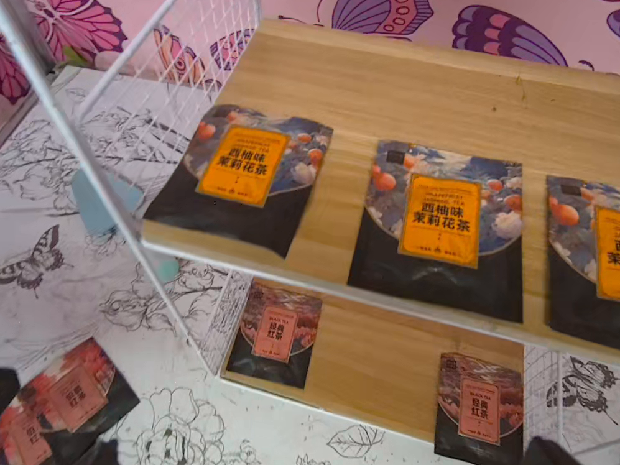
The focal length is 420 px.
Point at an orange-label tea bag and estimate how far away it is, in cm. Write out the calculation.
Position in the image: (240, 172)
Opposite edges: (214, 152), (273, 175)
Size in the image = √((273 - 214)² + (175 - 152)²) = 63 px
Real size ≈ 3.8 cm
Distance from the camera = focal length · real size / size in the image = 420 · 3.8 / 63 = 25.3 cm
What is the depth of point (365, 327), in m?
0.438
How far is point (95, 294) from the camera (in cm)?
46.3
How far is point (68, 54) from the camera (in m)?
0.679
